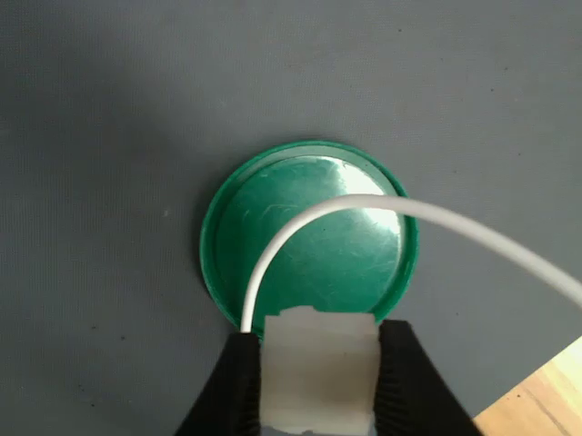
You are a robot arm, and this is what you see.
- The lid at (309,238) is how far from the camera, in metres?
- 0.222 metres or so.
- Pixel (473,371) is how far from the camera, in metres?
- 0.245 metres or so.
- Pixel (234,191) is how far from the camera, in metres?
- 0.214 metres or so.
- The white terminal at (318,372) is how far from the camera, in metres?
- 0.116 metres or so.
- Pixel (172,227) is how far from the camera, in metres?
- 0.219 metres or so.
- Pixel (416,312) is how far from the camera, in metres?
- 0.236 metres or so.
